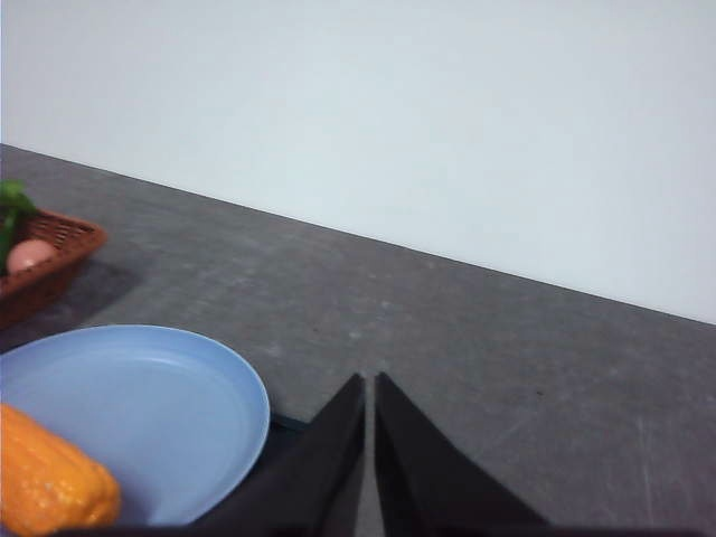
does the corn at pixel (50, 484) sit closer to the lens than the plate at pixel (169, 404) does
yes
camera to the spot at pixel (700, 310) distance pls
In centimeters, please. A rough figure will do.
68 cm
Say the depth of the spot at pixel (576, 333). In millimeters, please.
595 mm
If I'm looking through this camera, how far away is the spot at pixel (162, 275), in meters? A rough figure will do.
0.55 m
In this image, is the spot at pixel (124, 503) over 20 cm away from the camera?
yes
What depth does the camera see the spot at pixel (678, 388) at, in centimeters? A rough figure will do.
52 cm
